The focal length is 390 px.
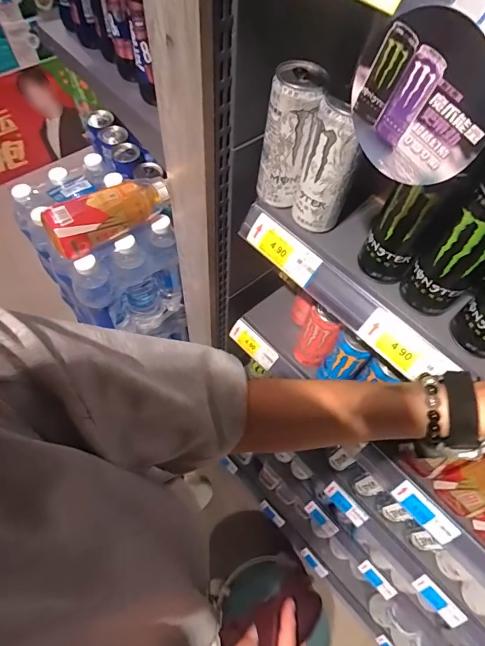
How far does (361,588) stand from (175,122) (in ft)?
4.53

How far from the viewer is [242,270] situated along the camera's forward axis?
0.77 meters

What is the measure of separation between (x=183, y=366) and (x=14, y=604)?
0.19m

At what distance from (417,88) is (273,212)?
0.26 meters

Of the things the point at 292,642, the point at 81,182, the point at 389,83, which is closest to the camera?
the point at 389,83

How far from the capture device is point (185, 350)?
354mm

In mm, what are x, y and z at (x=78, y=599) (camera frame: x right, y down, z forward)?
(-95, 161, 225)

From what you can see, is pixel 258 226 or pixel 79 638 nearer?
pixel 79 638

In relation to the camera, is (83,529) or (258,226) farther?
(258,226)

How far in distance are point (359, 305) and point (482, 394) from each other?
17.6 cm

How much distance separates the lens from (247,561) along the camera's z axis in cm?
132.9

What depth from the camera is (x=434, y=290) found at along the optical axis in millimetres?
387

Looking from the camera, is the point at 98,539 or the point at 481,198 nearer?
the point at 98,539

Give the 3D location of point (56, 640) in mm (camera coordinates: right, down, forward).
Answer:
(-100, 170, 207)

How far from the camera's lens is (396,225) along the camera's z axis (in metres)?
0.38

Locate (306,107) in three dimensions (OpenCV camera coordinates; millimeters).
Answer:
(64, -216, 389)

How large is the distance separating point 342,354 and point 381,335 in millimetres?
150

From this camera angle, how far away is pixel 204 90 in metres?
0.40

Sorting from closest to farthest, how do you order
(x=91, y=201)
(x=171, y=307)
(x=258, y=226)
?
(x=258, y=226) → (x=91, y=201) → (x=171, y=307)

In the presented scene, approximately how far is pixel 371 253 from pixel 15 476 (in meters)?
0.37

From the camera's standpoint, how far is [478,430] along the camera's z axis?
28.7 centimetres

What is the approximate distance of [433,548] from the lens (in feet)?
2.36

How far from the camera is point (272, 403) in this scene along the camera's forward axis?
0.36m
